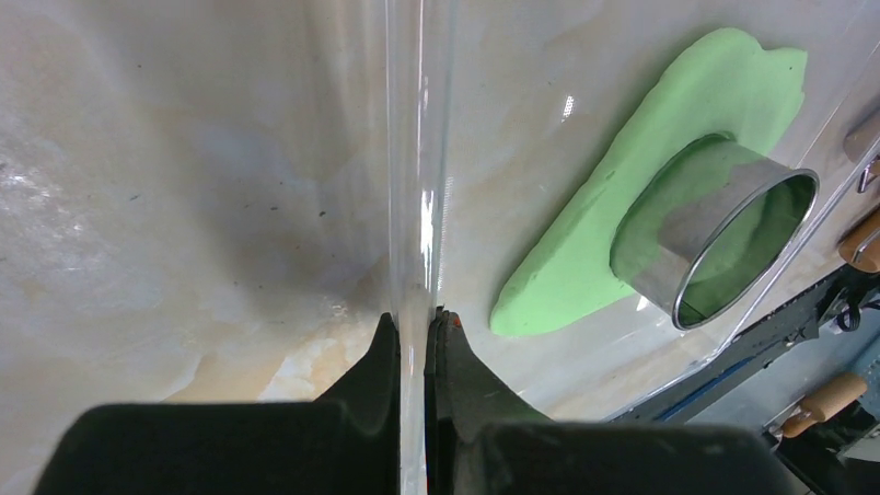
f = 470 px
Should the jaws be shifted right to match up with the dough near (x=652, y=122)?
yes
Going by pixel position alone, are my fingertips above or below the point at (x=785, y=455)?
above
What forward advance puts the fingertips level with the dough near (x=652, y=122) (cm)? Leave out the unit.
4.6
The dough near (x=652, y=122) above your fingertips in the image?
yes
